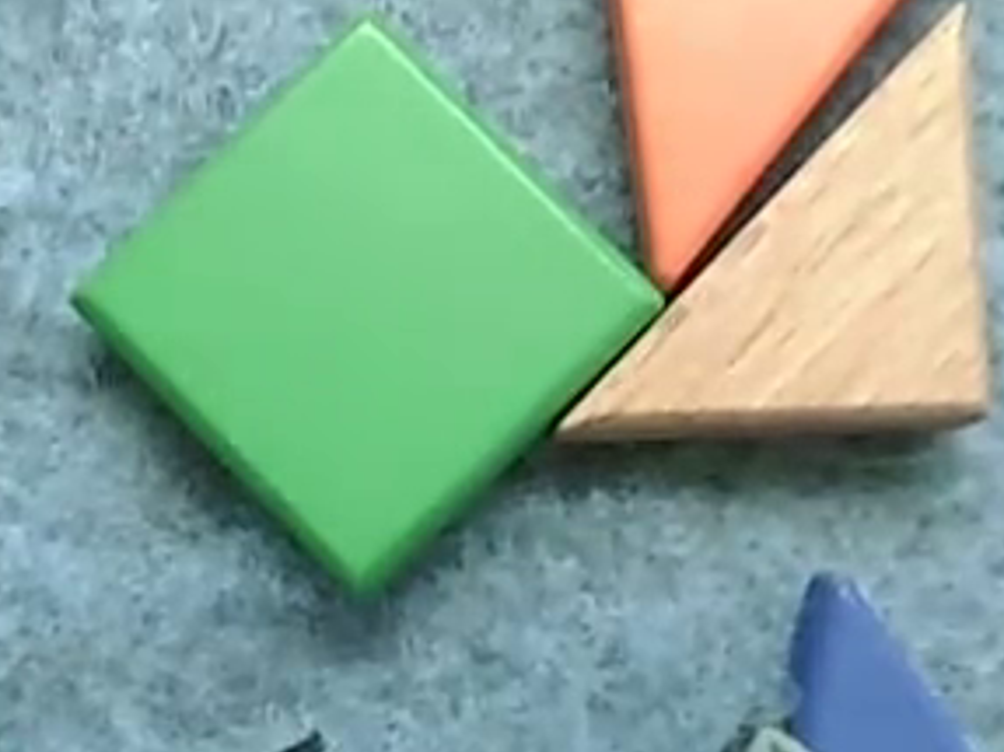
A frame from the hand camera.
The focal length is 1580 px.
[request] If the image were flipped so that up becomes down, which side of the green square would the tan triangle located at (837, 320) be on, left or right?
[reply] right
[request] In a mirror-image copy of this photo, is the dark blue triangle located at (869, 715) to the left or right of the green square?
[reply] left
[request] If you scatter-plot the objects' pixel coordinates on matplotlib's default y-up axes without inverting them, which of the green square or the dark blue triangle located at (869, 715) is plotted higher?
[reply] the dark blue triangle
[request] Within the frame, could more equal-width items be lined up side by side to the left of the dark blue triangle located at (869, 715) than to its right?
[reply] yes
